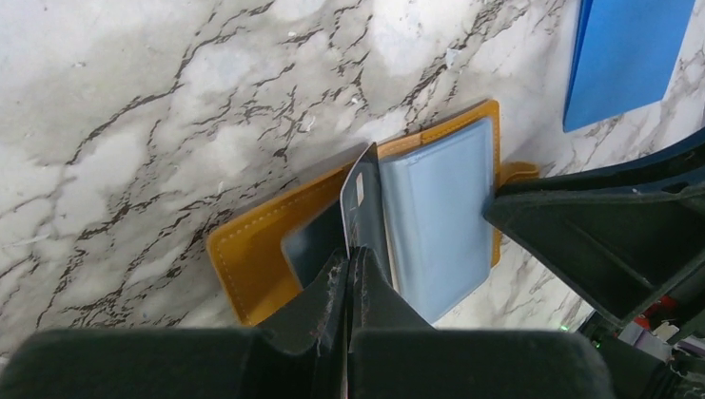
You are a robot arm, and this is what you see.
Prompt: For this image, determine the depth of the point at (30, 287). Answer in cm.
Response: 11.8

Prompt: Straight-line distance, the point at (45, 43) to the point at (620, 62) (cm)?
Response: 31.9

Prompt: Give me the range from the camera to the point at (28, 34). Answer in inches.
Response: 4.1

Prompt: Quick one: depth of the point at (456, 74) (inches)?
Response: 7.6

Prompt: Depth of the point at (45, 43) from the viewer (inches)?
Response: 4.2

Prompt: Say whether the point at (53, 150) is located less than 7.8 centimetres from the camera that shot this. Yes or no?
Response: no

